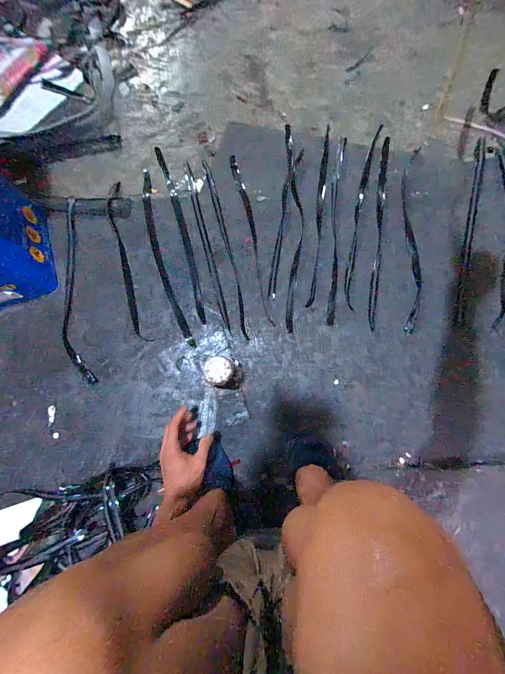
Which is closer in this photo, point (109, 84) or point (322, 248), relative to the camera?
point (322, 248)

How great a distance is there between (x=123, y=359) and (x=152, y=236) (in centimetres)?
30.0

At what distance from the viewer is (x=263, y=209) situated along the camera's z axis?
2.147ft

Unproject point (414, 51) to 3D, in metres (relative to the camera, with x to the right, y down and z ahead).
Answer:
(0.439, -0.774, 0.722)

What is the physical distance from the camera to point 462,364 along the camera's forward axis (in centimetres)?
56.9

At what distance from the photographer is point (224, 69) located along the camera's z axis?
75.7 cm

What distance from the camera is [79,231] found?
2.097 ft

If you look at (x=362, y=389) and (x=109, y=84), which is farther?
(x=109, y=84)

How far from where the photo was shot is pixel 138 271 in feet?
2.099

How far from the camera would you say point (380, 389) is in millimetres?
592

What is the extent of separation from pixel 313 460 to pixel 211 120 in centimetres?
89.8

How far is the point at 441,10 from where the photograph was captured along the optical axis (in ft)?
2.368

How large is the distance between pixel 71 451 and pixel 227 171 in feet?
2.483

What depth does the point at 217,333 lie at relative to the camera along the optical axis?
62.4 cm

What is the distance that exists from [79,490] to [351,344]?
2.190ft

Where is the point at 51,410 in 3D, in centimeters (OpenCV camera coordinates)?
(-44.0, 16.1, 58.2)

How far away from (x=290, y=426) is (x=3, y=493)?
24.30 inches

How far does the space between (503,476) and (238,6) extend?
4.489 ft

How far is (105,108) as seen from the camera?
2.385 ft

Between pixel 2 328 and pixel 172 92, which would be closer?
pixel 2 328

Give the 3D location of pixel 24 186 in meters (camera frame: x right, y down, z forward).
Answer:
(-0.524, -0.346, 0.612)
